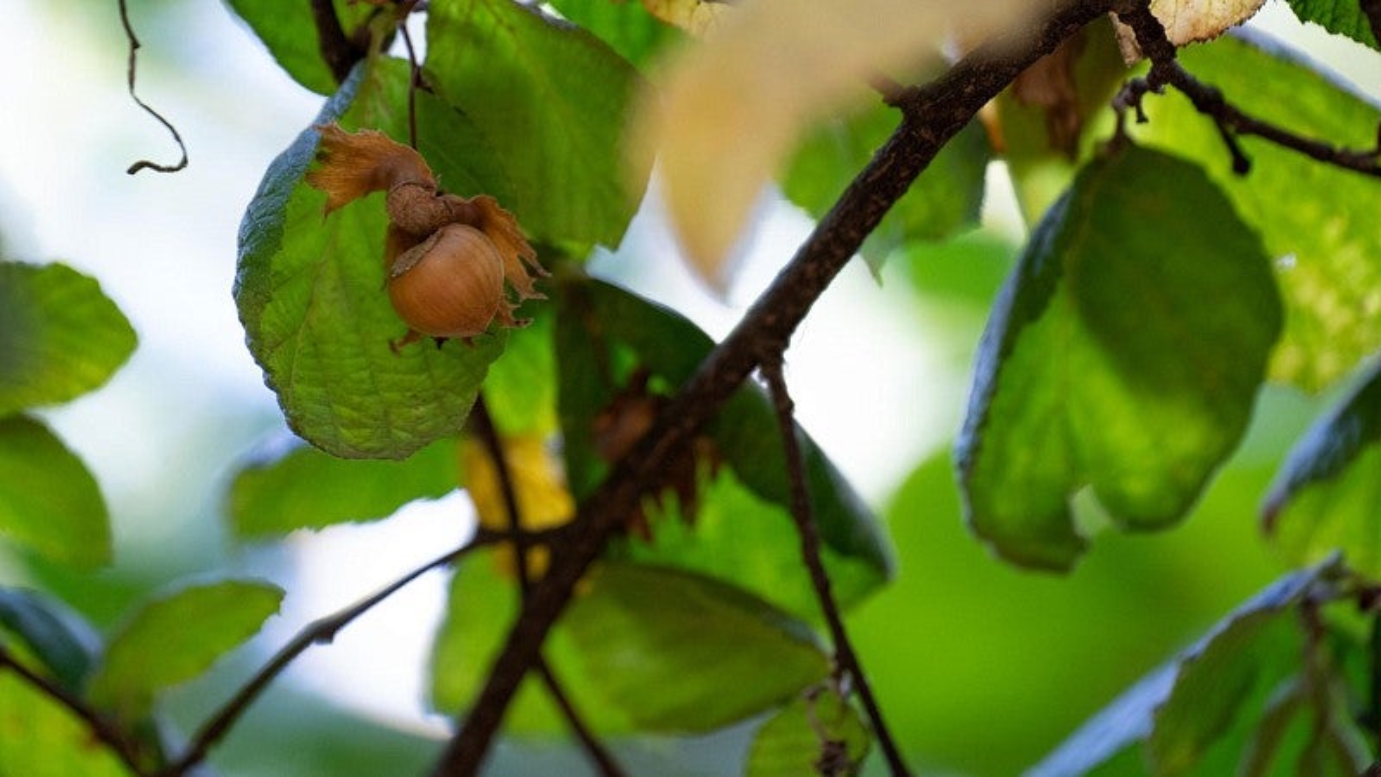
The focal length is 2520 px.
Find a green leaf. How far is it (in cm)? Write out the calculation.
Pixel: (1116, 358)
Edge pixels: (1019, 562), (1202, 175)
Apparent size = √((1202 − 1019)² + (562 − 175)²) = 428 px
Real size ≈ 8.0 cm
Depth = focal length × real size / apparent size = 2520 × 8.0 / 428 = 47.1 cm
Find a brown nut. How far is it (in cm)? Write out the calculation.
Pixel: (449, 284)
Edge pixels: (396, 309), (501, 258)
Apparent size = √((501 − 396)² + (309 − 258)²) = 117 px
Real size ≈ 1.7 cm
Depth = focal length × real size / apparent size = 2520 × 1.7 / 117 = 36.6 cm
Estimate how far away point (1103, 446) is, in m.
0.483
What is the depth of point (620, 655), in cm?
51.4
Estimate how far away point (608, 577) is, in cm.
49.8
